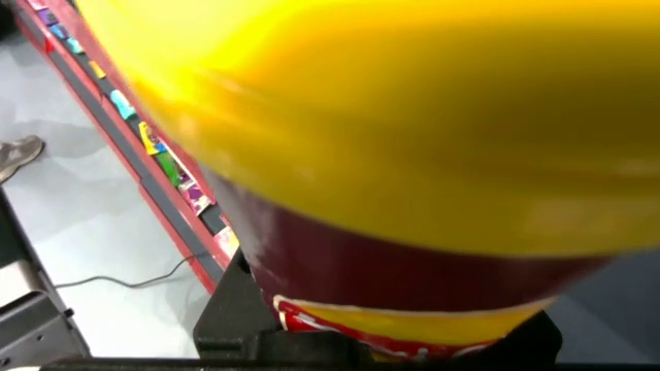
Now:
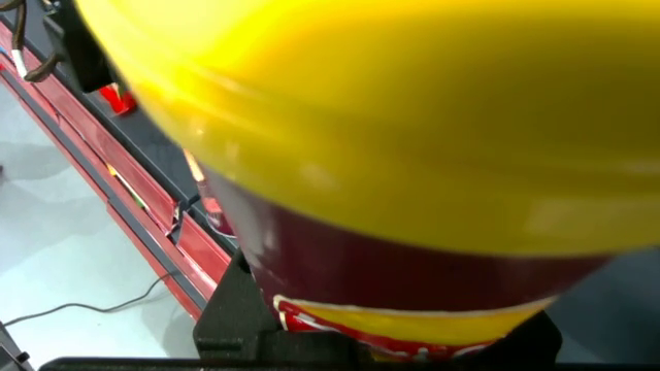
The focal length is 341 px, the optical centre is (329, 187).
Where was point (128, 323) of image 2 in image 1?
[152, 300]
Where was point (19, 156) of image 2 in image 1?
[60, 134]
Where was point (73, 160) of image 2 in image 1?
[110, 140]
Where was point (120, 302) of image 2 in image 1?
[146, 279]
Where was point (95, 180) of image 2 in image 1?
[129, 161]
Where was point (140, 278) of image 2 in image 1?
[166, 257]
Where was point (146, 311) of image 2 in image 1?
[170, 290]
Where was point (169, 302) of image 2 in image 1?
[192, 283]
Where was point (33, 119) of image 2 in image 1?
[74, 99]
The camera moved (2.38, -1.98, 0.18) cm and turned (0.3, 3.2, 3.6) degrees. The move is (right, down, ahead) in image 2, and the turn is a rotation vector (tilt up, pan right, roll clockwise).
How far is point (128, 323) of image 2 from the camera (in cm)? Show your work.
In image 1: (152, 300)
Lens distortion: small
With the camera's turn undone = (152, 300) rotated by (-0.3, -3.2, -3.6) degrees = (135, 317)
Parallax in x = 135 − 128 = 7 px, too small to triangulate
Depth by eye ≈ 111.3 cm
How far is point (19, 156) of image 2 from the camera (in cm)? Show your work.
In image 1: (60, 134)
Lens distortion: small
With the camera's turn undone = (60, 134) rotated by (-0.3, -3.2, -3.6) degrees = (25, 152)
Parallax in x = 25 − 19 = 6 px, too small to triangulate
Depth by eye ≈ 146.3 cm
